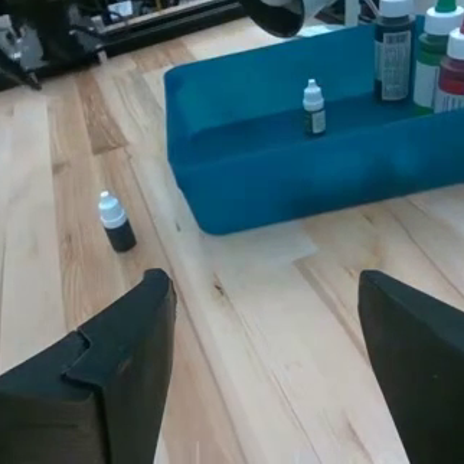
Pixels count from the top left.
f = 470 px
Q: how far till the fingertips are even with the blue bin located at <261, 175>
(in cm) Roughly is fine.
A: 20 cm
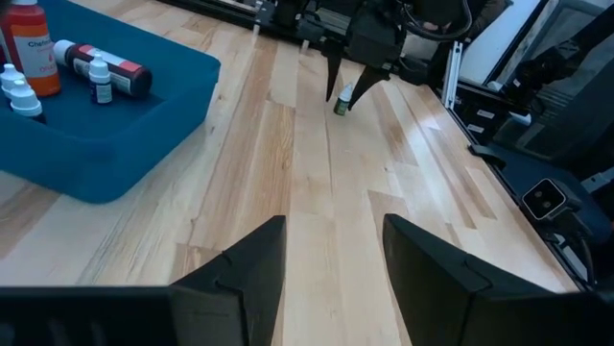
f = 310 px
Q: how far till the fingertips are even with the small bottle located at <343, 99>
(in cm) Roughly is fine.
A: 38 cm
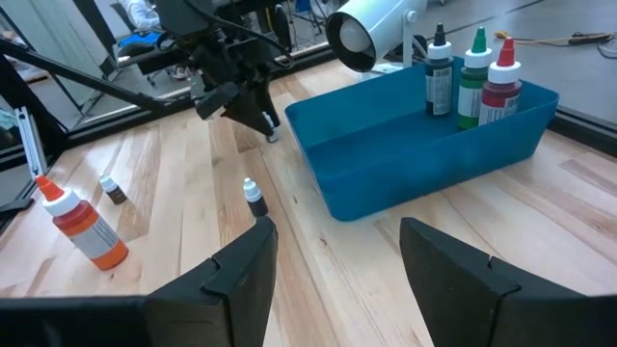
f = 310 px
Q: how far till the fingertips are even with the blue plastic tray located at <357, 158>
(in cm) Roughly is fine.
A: 30 cm
